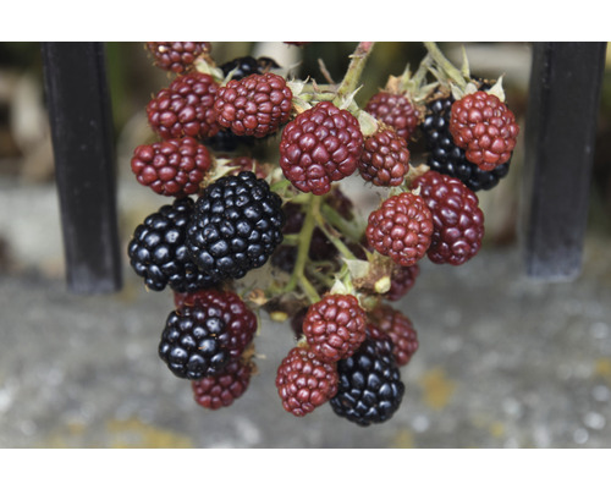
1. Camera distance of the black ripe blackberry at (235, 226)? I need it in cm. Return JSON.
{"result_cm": 23.9}
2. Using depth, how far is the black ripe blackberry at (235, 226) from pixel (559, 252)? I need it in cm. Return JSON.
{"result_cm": 10.7}
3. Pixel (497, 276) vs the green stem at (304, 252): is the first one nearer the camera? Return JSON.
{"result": false}
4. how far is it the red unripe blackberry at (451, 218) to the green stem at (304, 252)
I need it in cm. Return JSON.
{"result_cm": 3.7}
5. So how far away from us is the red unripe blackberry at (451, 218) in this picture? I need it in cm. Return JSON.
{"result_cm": 24.8}
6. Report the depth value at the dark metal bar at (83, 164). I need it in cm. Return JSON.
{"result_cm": 29.3}
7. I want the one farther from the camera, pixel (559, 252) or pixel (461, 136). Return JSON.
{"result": "pixel (559, 252)"}
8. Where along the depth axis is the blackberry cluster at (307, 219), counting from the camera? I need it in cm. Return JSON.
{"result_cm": 26.6}
